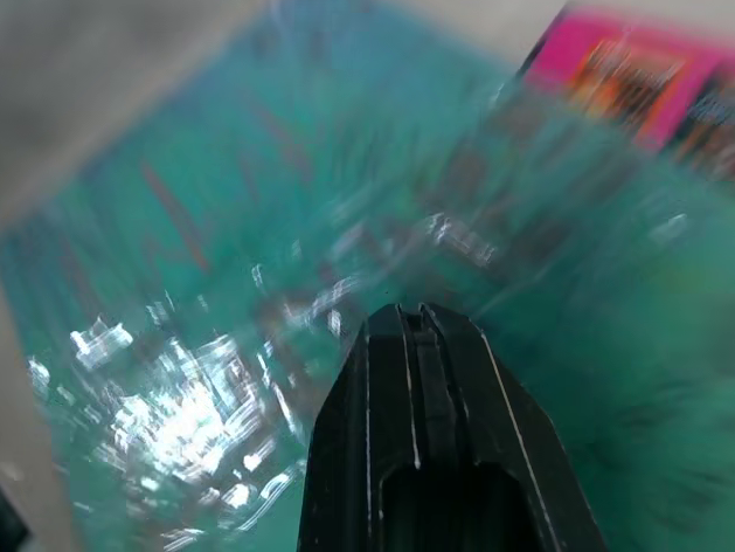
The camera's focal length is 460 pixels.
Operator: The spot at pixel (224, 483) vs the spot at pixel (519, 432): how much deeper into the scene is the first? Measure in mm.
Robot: Approximately 43 millimeters
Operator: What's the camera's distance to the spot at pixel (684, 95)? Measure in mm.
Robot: Approximately 162 millimeters
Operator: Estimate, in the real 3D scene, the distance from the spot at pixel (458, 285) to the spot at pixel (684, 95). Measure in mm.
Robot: Approximately 123 millimeters
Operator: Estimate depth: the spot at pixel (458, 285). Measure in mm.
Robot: Approximately 112 millimeters
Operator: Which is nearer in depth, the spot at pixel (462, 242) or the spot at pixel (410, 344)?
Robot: The spot at pixel (410, 344)
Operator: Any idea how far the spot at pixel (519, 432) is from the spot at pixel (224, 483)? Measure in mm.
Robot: Approximately 73 millimeters
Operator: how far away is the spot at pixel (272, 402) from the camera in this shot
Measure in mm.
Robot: Approximately 111 millimeters
